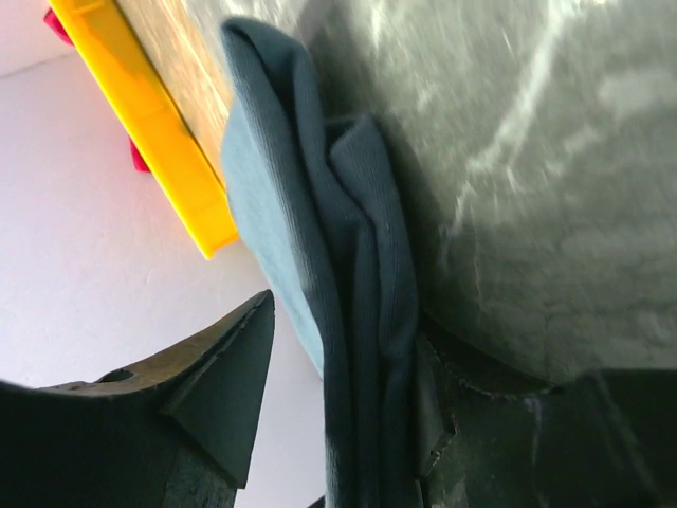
Input: If I drew a straight line from the point at [517, 279] to the point at [273, 354], how long would it be?
a: 136.5 cm b: 77.0 cm c: 43.4 cm
Output: b: 77.0 cm
Input: the depth at the point at [378, 71]?
a: 8.7 cm b: 29.7 cm c: 16.1 cm
Output: a: 8.7 cm
Input: Is the camera more than 3.2 cm away from the point at [410, 59]?
a: No b: Yes
Output: b: Yes
Input: What is the true 3D distance from the point at [378, 71] to the point at [20, 288]?
a: 78.9 cm b: 155.0 cm
Output: a: 78.9 cm
